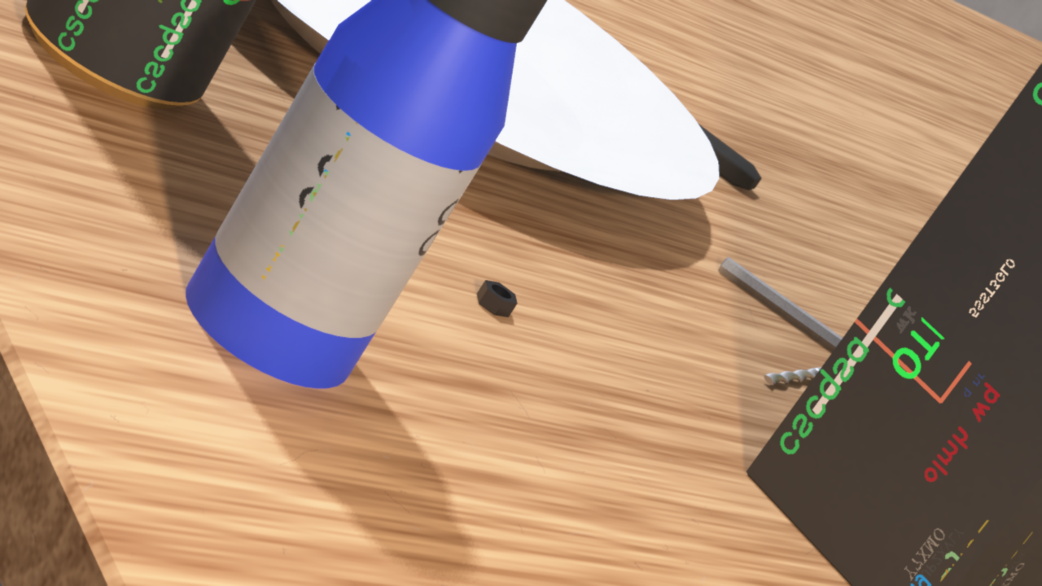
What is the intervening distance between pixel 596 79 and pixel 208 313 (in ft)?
1.112

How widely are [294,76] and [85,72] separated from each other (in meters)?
0.105

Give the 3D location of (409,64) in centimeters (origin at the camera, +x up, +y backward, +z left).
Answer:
(4.8, -45.0, 2.4)

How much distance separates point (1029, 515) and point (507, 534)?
0.468ft

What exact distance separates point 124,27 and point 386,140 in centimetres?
12.5

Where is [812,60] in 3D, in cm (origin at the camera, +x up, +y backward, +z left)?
(12.0, -109.3, -15.1)

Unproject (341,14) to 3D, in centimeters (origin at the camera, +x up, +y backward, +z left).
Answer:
(9.4, -71.2, 6.0)

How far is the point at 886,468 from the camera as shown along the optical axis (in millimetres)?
550

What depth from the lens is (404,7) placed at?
453mm

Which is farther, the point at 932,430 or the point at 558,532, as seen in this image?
the point at 932,430

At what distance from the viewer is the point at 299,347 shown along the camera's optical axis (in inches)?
18.64

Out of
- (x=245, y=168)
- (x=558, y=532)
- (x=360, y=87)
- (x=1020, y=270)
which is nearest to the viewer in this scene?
(x=360, y=87)

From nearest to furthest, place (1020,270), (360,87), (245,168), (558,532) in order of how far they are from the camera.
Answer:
(360,87) < (558,532) < (1020,270) < (245,168)

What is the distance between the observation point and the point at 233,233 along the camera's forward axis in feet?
1.556

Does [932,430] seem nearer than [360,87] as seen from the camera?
No

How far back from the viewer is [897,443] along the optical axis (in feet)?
1.798

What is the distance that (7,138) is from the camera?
1.654 feet

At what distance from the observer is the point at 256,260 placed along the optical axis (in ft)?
1.536

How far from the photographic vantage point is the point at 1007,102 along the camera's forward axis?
4.295 feet

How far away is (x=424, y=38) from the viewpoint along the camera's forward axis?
1.476 feet

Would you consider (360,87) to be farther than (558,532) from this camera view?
No

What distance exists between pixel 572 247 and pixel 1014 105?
0.166m

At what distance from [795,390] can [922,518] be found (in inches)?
4.76
